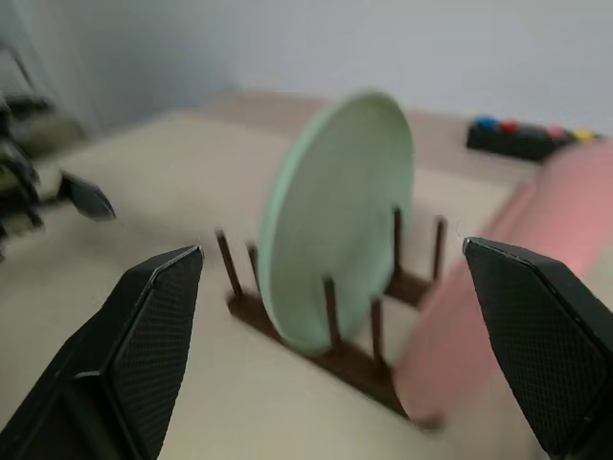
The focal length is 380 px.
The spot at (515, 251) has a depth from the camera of 8.4 centimetres.
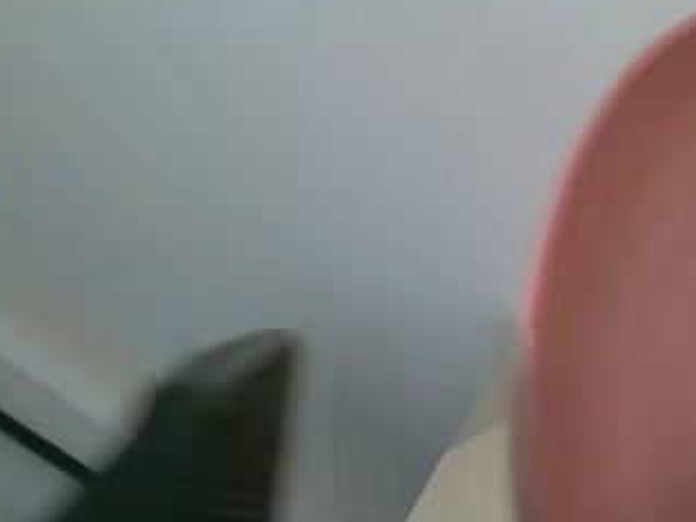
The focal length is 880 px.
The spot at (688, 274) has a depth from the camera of 13.6 centimetres.
